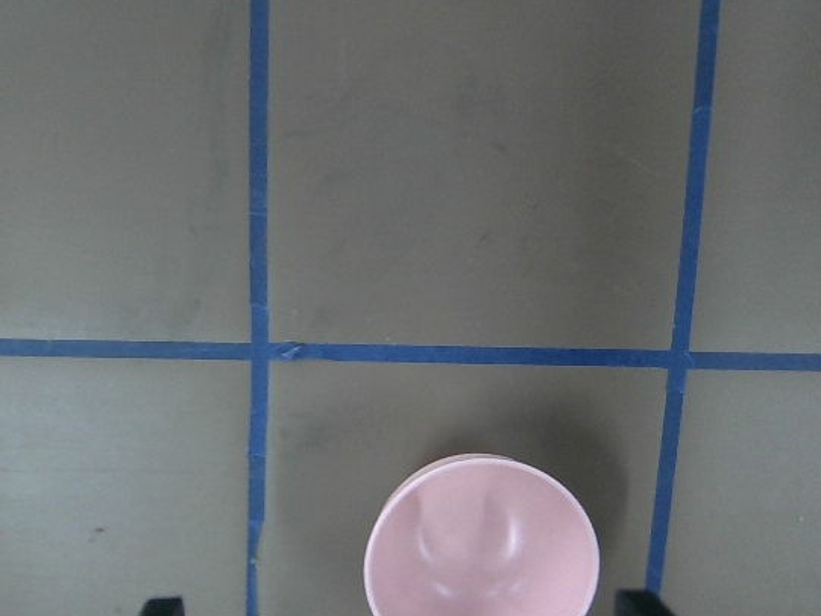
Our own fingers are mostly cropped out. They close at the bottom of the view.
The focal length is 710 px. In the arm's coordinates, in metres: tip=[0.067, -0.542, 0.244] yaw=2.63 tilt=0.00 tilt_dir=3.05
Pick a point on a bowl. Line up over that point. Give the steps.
Bowl: at (481, 565)
Spot straight below the gripper: (366, 417)
Offset right in the image ≈ 0.064 m
Offset up in the image ≈ -0.087 m
Image right, in the arm's axes = (cos(yaw), sin(yaw)) = (cos(2.63), sin(2.63)) = (-0.872, 0.490)
Image up, in the arm's axes = (-sin(yaw), cos(yaw)) = (-0.490, -0.872)
Move = offset right × image right + offset up × image up = 0.064 × (-0.872, 0.490) + (-0.087) × (-0.490, -0.872) = (-0.013, 0.107) m
Goal = tip + move = (0.067, -0.542) + (-0.013, 0.107) = (0.054, -0.435) m
Length of the move = √((-0.013)² + 0.107²) = 0.108 m
Lined up to begin with (within 0.02 m)? 0.108 ≥ 0.02, so no
